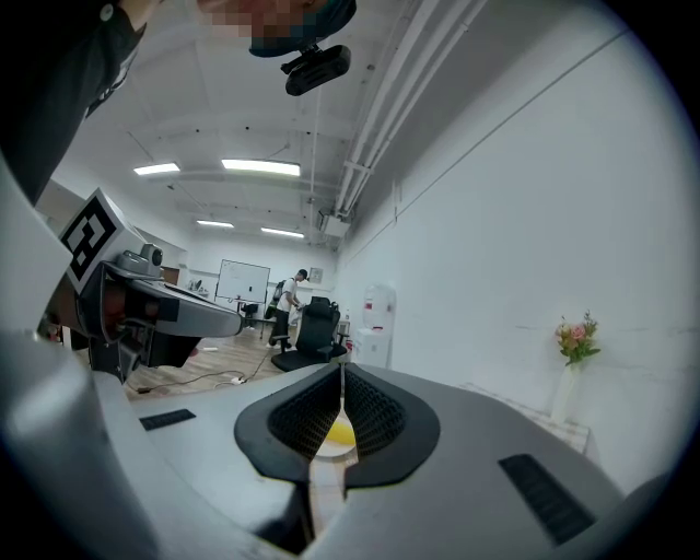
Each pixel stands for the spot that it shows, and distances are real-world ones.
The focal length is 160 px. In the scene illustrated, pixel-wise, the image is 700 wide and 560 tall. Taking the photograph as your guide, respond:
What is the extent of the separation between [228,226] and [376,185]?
4.979 metres

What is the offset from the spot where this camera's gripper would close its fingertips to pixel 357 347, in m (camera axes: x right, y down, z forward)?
(0.108, 0.633, 1.534)

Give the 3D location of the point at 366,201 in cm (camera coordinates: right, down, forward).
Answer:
(38.1, -155.3, 301.8)

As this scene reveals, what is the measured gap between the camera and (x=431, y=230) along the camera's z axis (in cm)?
117.6

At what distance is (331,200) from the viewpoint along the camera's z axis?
11.116 ft

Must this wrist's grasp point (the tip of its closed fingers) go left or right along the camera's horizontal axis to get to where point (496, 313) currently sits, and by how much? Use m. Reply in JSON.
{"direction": "right", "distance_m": 0.704}

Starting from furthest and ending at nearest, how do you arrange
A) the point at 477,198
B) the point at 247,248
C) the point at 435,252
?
the point at 247,248 → the point at 435,252 → the point at 477,198

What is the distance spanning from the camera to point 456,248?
2.999 ft

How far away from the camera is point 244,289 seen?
3.629 metres

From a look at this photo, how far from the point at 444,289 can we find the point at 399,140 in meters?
2.192

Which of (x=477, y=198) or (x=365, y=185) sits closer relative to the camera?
(x=477, y=198)

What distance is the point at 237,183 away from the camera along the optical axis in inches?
114.51

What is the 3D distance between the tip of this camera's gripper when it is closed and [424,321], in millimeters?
1199

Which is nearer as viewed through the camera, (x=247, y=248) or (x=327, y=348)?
(x=327, y=348)

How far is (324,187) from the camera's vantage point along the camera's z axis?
10.608 ft

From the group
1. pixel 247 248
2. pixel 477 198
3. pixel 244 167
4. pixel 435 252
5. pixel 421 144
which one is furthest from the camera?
pixel 247 248

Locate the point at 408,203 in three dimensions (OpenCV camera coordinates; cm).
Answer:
(62.8, -79.6, 154.7)

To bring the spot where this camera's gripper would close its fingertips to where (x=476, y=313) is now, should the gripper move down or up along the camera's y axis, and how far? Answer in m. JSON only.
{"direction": "down", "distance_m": 0.114}

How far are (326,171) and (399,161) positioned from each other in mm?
1611

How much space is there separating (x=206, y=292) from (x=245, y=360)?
4308 millimetres

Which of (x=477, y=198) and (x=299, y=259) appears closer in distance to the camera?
(x=477, y=198)

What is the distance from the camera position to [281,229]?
4461 millimetres

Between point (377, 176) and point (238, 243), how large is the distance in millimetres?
4935

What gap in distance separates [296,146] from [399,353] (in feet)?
11.061

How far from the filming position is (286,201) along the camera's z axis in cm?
381.7

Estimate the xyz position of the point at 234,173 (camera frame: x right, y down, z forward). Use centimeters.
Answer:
(-244.1, -234.1, 277.9)

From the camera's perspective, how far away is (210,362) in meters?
1.811
